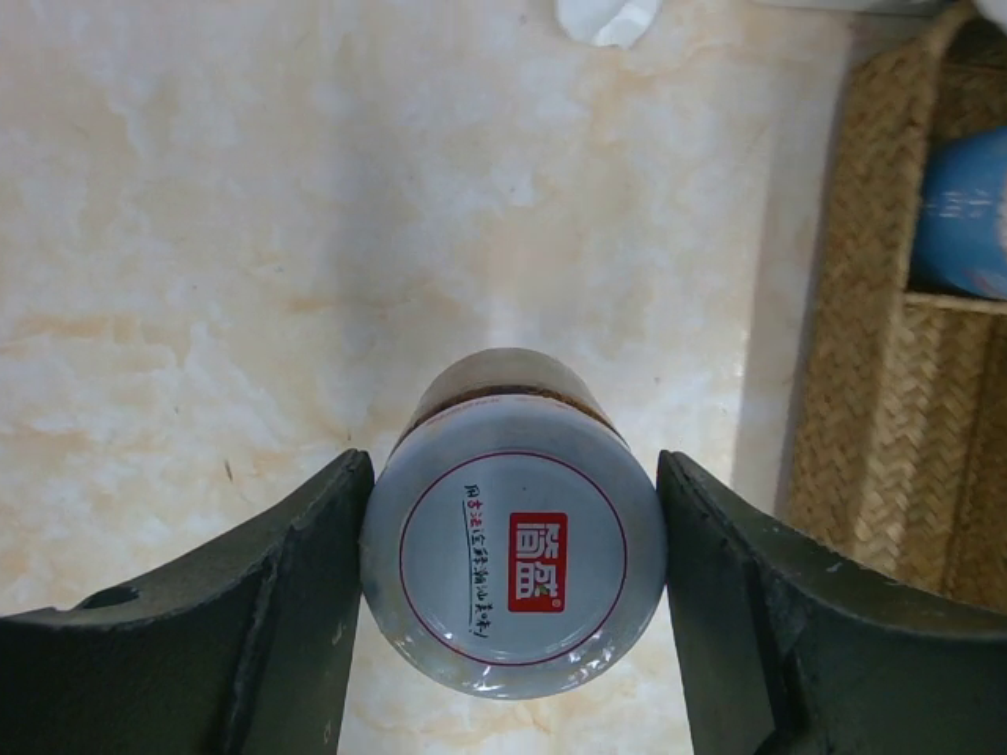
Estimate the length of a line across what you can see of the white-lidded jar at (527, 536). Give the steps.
Physical size ≈ 5.8 cm
Edges: (387, 466), (657, 601)
Size in the image = √((657 − 387)² + (601 − 466)²) = 302 px
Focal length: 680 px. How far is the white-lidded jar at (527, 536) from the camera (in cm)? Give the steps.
Depth = focal length × physical size ÷ size in the image = 680 × 5.8 ÷ 302 = 13.1 cm
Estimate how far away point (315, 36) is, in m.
0.27
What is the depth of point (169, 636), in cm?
6.0
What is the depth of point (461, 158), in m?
0.28
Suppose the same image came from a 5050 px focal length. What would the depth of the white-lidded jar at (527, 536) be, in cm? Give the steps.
Depth = focal length × physical size ÷ size in the image = 5050 × 5.8 ÷ 302 = 97.0 cm
